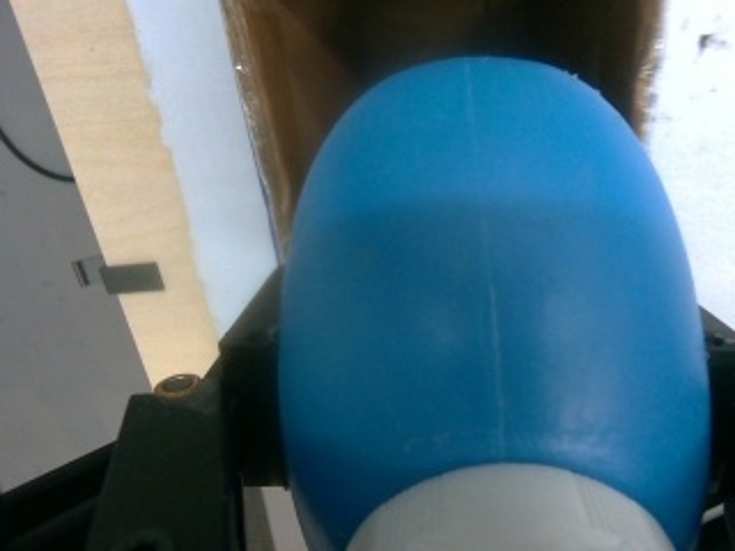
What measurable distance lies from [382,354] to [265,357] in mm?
21

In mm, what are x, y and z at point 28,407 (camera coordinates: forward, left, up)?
(1384, 884, -347)

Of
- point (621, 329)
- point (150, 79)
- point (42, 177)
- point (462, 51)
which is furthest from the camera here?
point (42, 177)

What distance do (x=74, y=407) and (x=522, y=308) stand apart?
1550 millimetres

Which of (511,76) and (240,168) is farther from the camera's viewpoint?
(240,168)

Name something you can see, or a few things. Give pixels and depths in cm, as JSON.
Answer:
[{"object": "blue bottle", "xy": [488, 285], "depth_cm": 6.3}]

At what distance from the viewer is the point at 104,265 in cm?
38.1

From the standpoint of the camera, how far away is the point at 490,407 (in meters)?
0.059

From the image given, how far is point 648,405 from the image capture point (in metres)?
0.061

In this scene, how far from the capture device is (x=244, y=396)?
0.078m

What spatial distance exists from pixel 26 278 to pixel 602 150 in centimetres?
142.1

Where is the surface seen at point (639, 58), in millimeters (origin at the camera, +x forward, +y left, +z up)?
(110, -63, 51)

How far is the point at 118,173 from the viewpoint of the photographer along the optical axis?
347 millimetres

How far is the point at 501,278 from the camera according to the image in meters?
0.063

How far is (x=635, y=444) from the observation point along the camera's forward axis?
0.059 metres

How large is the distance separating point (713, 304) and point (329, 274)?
0.308m

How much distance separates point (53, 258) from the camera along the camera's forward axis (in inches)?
47.00

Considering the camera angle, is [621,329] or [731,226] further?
[731,226]
